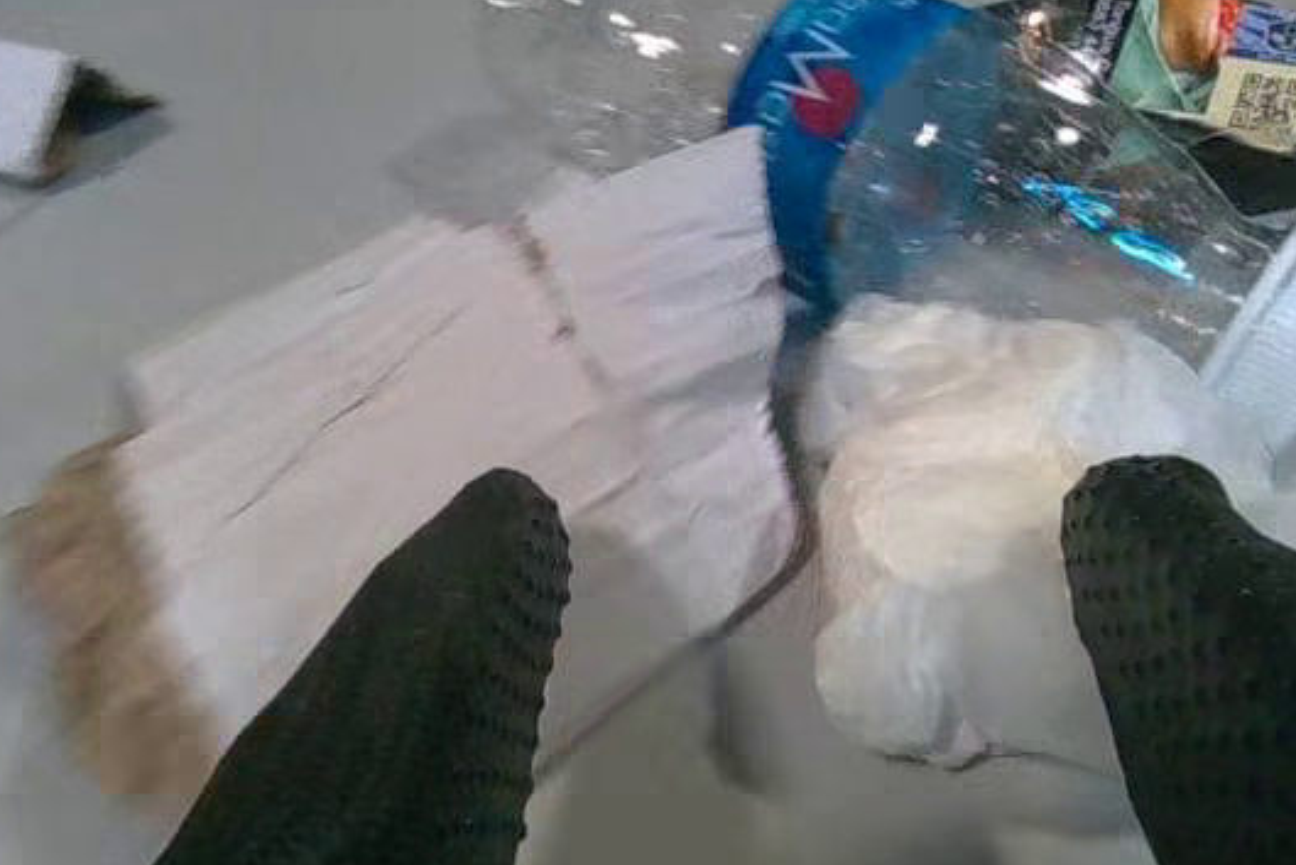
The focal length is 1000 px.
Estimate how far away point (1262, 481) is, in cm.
13.1
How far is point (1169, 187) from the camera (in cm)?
14.3
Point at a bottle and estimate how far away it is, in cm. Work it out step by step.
Location: (954, 160)
Endpoints: (885, 291), (976, 14)
Span in the image = sqrt((976 - 885)**2 + (291 - 14)**2) = 292 px
True span ~ 4.3 cm
Distance from the camera = focal length * true span / span in the image = 1000 * 4.3 / 292 = 14.7 cm
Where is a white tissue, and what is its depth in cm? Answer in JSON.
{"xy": [959, 422], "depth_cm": 12.1}
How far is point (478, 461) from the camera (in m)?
0.121
